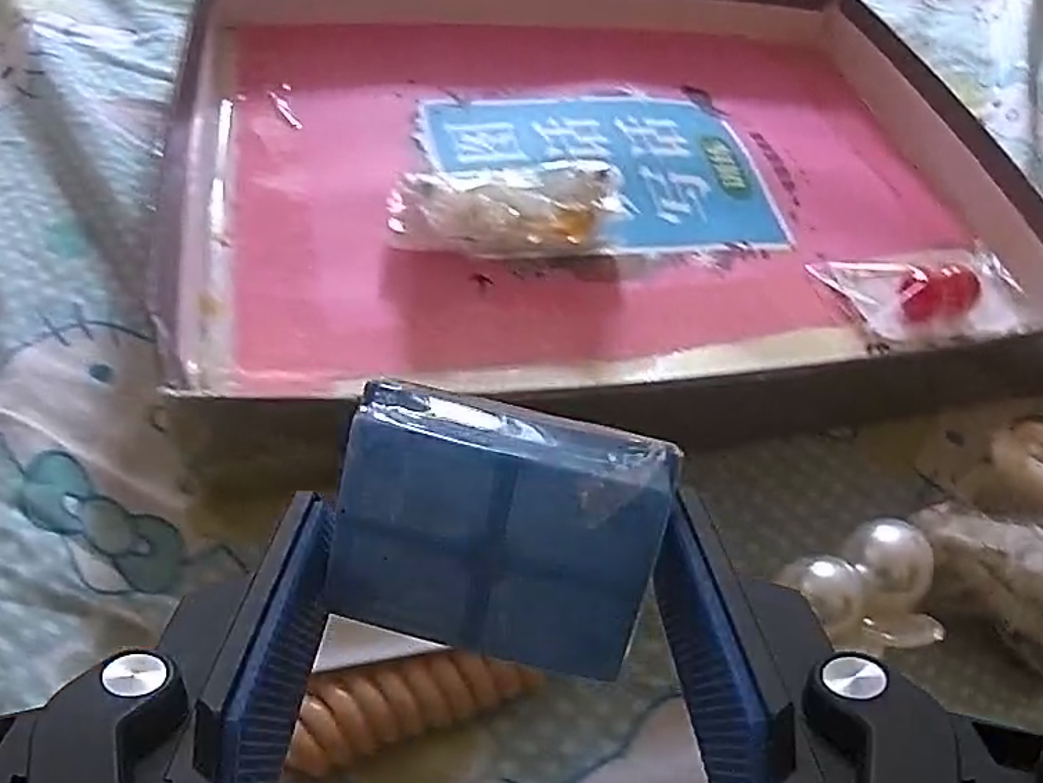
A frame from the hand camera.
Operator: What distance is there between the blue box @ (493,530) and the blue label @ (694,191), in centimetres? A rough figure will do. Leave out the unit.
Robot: 21
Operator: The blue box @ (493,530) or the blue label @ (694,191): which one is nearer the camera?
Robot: blue box
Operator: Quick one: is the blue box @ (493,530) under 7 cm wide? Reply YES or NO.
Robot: YES
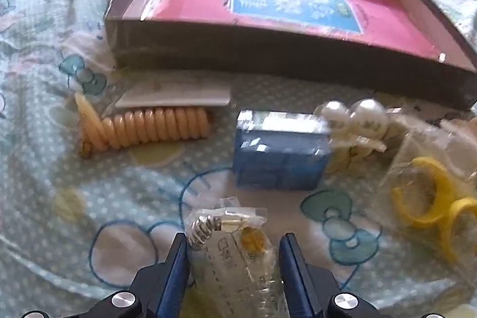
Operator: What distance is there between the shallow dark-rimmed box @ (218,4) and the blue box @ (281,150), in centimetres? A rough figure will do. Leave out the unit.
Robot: 18
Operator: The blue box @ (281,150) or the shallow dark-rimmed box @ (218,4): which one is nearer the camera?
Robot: blue box
